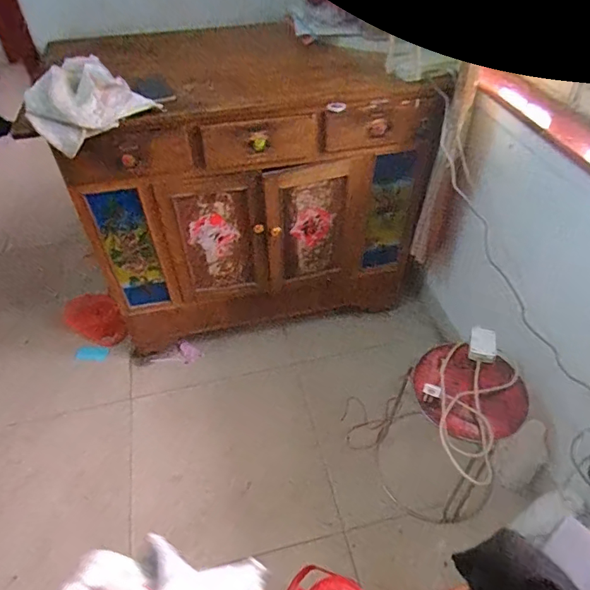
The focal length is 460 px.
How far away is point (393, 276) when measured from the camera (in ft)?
5.539

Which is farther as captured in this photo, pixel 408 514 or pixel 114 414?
pixel 114 414

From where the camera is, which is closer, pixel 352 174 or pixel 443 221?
pixel 352 174

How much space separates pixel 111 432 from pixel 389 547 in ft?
3.181

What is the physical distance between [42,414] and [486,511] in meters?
1.493

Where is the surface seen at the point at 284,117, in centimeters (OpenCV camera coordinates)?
(-2.7, -46.7, 120.7)

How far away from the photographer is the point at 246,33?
1.499 meters

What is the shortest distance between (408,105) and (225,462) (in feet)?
4.021

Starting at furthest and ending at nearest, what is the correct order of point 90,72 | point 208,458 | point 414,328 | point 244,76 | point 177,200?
point 414,328, point 208,458, point 177,200, point 244,76, point 90,72

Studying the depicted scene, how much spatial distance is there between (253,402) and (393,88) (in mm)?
1177

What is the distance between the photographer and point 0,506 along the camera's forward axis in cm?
144.8

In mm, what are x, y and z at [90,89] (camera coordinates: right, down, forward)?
(-477, -479, 1065)

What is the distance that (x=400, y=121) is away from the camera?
1.271 meters

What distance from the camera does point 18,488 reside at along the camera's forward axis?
1.472 metres

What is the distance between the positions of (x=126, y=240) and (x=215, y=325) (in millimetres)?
506

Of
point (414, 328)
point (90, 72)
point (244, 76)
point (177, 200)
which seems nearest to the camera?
point (90, 72)

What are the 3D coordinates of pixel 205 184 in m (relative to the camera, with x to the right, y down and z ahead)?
(-0.252, -0.311, 1.292)

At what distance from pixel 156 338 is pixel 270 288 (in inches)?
19.61

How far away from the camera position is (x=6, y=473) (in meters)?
1.498

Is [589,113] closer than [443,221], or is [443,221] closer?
[589,113]

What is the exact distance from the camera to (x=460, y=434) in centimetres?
107.1

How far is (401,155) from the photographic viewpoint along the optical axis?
1.363 metres

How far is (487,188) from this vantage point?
4.382ft
